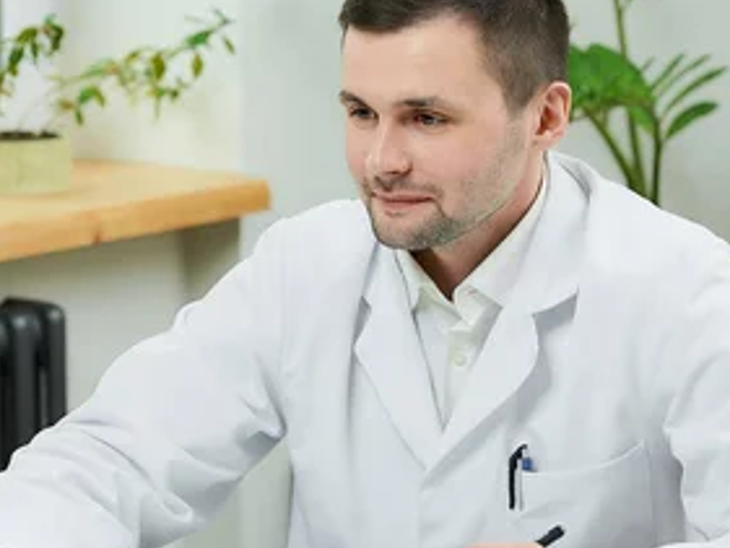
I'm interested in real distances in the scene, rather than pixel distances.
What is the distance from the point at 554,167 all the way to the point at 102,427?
486 mm

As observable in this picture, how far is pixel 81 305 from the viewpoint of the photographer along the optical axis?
10.5 feet

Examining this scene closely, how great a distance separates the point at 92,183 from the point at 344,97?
1.24m

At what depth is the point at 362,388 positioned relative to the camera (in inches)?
82.9

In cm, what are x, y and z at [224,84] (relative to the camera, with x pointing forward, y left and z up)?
(323, 20, 27)

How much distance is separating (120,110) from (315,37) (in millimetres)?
310

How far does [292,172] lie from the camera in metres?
3.31

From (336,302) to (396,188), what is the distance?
0.18 meters

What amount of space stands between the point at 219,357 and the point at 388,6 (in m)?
0.38

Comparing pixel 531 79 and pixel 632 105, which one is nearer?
pixel 531 79

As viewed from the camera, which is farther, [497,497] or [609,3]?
[609,3]

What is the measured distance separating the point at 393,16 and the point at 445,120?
0.10m

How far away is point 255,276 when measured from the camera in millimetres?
2176

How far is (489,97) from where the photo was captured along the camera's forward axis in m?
2.02

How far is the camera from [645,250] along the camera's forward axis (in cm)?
206

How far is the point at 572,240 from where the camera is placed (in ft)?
6.84

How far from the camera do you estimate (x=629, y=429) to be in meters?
2.04

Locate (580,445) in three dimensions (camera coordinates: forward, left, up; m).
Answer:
(2.04, -0.19, -0.15)

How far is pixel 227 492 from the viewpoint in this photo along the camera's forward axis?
216 centimetres

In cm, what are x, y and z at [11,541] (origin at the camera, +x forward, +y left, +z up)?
(184, 29, -22)

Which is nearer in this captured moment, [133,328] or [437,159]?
[437,159]
